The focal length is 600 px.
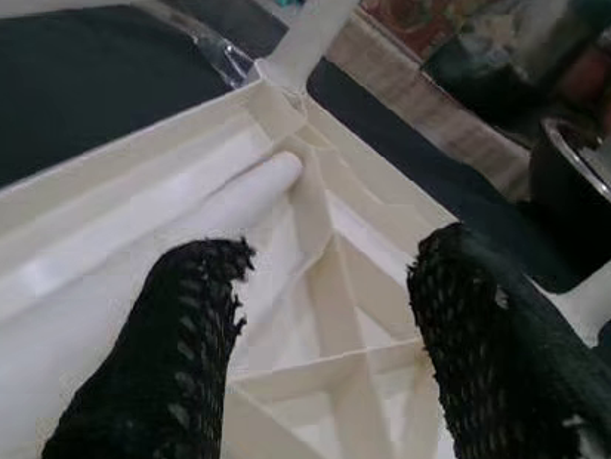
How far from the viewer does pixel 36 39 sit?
0.392 metres

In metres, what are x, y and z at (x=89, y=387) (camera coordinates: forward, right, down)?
(0.064, -0.024, 0.018)

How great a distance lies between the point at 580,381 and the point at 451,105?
104.2cm

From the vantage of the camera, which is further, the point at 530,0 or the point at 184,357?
the point at 530,0

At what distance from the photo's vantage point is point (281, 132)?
1.448 ft

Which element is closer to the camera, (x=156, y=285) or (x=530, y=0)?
(x=156, y=285)

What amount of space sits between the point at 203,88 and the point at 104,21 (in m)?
0.095

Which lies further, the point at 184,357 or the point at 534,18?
the point at 534,18

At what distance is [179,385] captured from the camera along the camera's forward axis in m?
0.064

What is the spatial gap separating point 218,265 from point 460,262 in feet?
0.115

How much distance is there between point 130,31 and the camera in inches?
18.85

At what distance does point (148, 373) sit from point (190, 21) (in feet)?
1.823

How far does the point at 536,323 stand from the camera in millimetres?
70

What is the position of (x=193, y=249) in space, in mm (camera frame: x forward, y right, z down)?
(90, -17, 3)

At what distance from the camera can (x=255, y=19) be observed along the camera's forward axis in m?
0.694

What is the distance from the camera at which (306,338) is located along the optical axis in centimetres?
29.0

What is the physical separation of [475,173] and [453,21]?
393 millimetres

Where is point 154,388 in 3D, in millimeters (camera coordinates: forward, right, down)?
(63, -16, 17)

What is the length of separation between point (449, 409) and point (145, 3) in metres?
0.535

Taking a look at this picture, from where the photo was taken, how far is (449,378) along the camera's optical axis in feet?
0.275

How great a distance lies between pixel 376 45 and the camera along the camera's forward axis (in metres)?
1.049
